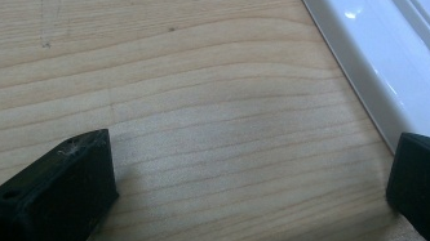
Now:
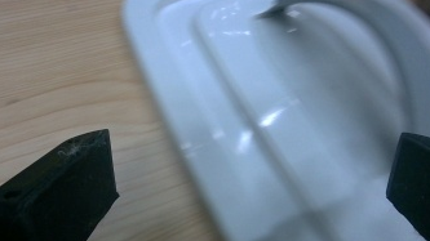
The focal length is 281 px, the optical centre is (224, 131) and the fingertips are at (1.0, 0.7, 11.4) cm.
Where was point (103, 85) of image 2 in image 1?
[270, 23]
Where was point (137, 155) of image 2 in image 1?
[316, 103]
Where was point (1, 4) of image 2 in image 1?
out of view
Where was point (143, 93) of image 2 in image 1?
[317, 36]
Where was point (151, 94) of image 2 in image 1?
[326, 38]
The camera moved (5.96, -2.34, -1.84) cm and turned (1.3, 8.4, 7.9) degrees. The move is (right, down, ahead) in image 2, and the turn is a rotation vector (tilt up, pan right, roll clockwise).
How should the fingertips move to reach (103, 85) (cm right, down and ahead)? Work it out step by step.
Match in image 1: (270, 23)
Lens distortion: small
Without the rotation = (270, 23) rotated by (-1.3, -8.4, -7.9) degrees = (214, 29)
Shift in x = 214 - 103 = 111 px
Pixels from centre = 214 - 224 = -10 px
Depth = (focal length × move right - pixels from centre × move ahead) / shift = (281 × 5.96 - (-10) × (-1.84)) / 111 = (1674.76 - 18.4) / 111 = 1656.36 / 111 = 14.9 cm
Right of the camera = (x - centre x) × depth / focal length = (103 - 224) × 14.9 / 281 = -6.4 cm
Down from the camera = (y - centre y) × depth / focal length = (85 - 131) × 14.9 / 281 = -2.4 cm
From the fingertips = (right, down, depth) - fingertips = (-6.4, -2.4, 14.9) - (1.0, 0.7, 11.4) = (-7.4, -3.1, 3.5) cm
Between the fingers? no
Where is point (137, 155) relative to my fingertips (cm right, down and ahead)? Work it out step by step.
Match in image 1: (316, 103)
Lens distortion: small
Without the rotation = (316, 103) rotated by (-1.3, -8.4, -7.9) degrees = (268, 101)
Shift in x = 268 - 137 = 131 px
Pixels from centre = 268 - 224 = 44 px
Depth = (focal length × move right - pixels from centre × move ahead) / shift = (281 × 5.96 - 44 × (-1.84)) / 131 = (1674.76 - (-80.96)) / 131 = 1755.72 / 131 = 13.4 cm
Right of the camera = (x - centre x) × depth / focal length = (137 - 224) × 13.4 / 281 = -4.1 cm
Down from the camera = (y - centre y) × depth / focal length = (155 - 131) × 13.4 / 281 = 1.1 cm
From the fingertips = (right, down, depth) - fingertips = (-4.1, 1.1, 13.4) - (1.0, 0.7, 11.4) = (-5.1, 0.4, 2.0) cm
Between the fingers? no
